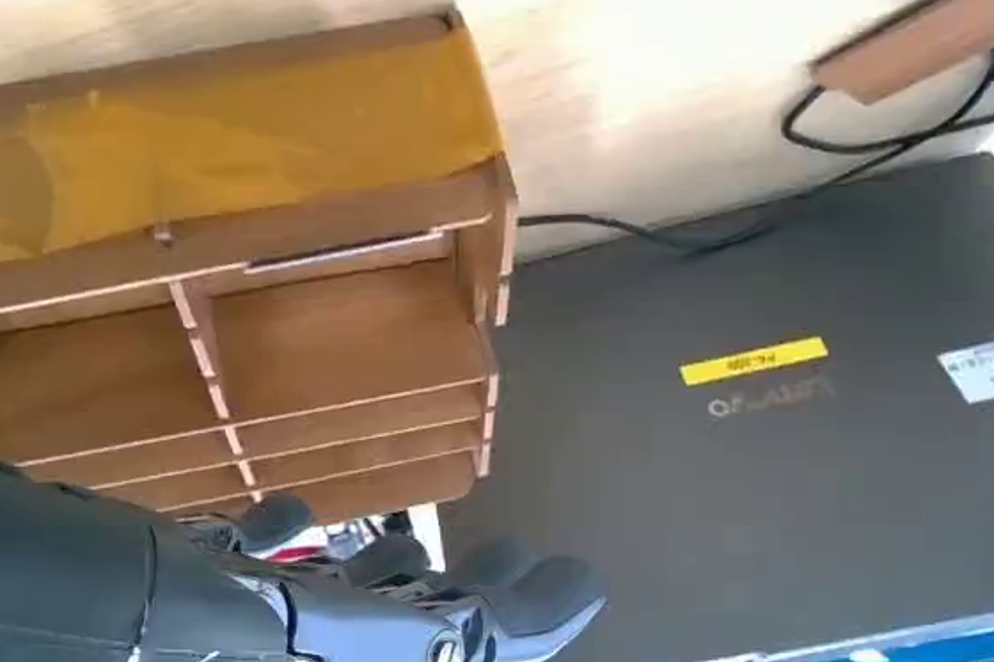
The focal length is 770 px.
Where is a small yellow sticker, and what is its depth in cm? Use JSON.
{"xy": [803, 350], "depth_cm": 42.0}
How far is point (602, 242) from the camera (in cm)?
49.4
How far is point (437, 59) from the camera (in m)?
0.25
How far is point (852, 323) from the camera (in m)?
0.42
